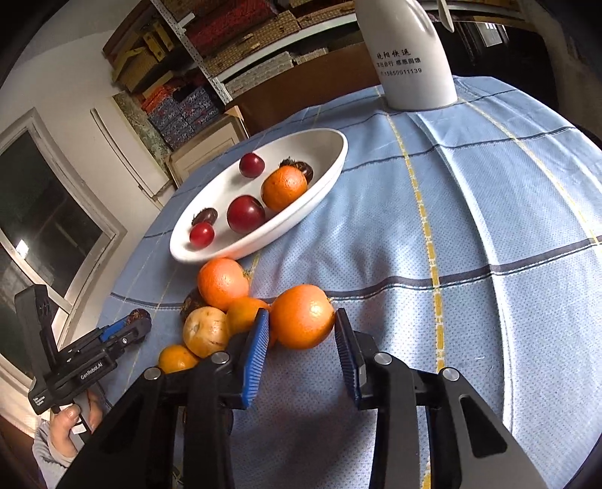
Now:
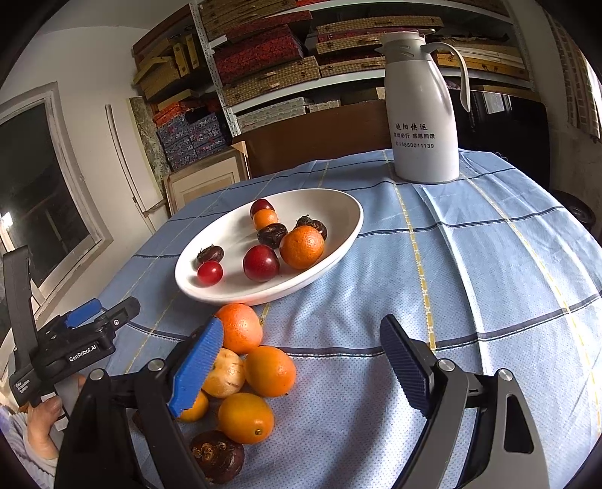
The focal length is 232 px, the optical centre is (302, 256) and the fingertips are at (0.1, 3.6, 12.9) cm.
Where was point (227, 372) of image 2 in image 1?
[209, 330]
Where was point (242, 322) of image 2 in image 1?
[222, 276]
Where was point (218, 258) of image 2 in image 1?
[211, 219]
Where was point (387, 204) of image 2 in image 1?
[380, 134]
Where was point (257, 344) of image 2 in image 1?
[240, 297]
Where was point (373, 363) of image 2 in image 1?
[365, 307]
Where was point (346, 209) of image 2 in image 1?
[330, 144]
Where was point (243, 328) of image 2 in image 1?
[223, 282]
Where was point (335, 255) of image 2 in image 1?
[314, 189]
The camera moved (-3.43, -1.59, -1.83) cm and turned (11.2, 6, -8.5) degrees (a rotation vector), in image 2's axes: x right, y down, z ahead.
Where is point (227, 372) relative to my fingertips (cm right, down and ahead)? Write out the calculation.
Same point in image 1: (209, 330)
Lens distortion: noticeable, but triangulation still works here
With the camera's turn undone = (209, 330) rotated by (-11.2, -6, 8.5) degrees = (155, 370)
Parallax in x = 155 - 227 = -72 px
Pixels from centre = 155 - 302 = -147 px
Depth = (focal length * move right - pixels from centre * move ahead) / parallax = (232 * (-3.43) - (-147) * (-1.83)) / (-72) = (-795.76 - 269.01) / (-72) = -1064.77 / (-72) = 14.8 cm
Right of the camera ~ -5.5 cm
Down from the camera ~ 8.5 cm
From the fingertips = (right, down, depth) - fingertips = (-5.5, 8.5, 14.8) - (0.1, 3.6, 12.9) = (-5.6, 4.9, 1.9) cm
Between the fingers? no
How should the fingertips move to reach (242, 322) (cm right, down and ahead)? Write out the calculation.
Same point in image 1: (222, 276)
Lens distortion: small
With the camera's turn undone = (222, 276) rotated by (-11.2, -6, 8.5) degrees = (185, 310)
Parallax in x = 185 - 242 = -57 px
Pixels from centre = 185 - 302 = -117 px
Depth = (focal length * move right - pixels from centre * move ahead) / parallax = (232 * (-3.43) - (-117) * (-1.83)) / (-57) = (-795.76 - 214.11) / (-57) = -1009.87 / (-57) = 17.7 cm
Right of the camera ~ -4.8 cm
Down from the camera ~ 5.3 cm
From the fingertips = (right, down, depth) - fingertips = (-4.8, 5.3, 17.7) - (0.1, 3.6, 12.9) = (-4.9, 1.7, 4.8) cm
Between the fingers? no
